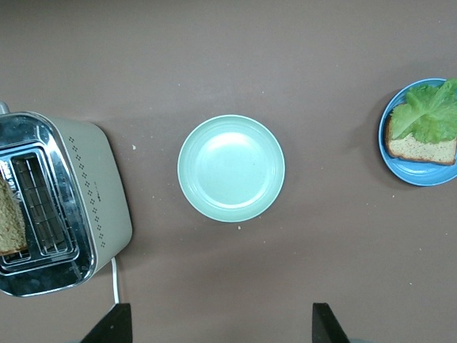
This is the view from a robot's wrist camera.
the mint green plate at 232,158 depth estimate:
58.1 centimeters
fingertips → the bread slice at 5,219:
39.5 centimeters
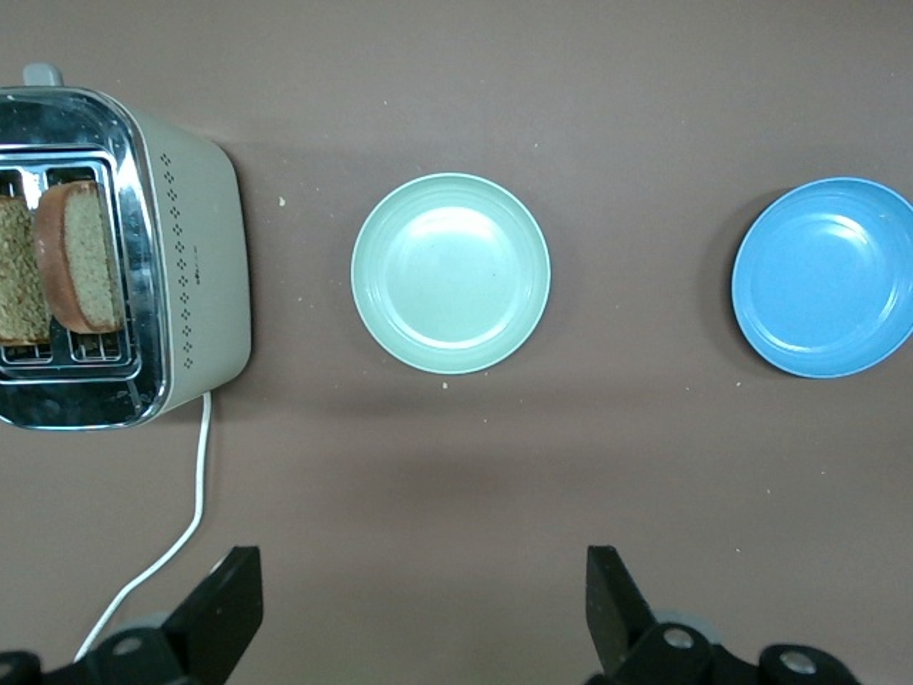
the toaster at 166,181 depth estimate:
41.8 centimeters
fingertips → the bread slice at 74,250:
34.1 centimeters
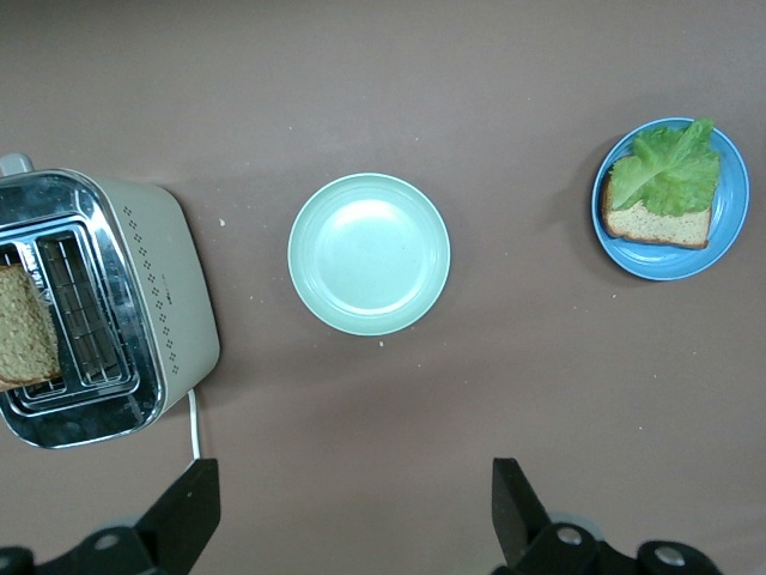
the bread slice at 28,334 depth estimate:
40.8 centimeters
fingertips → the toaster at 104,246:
35.3 centimeters
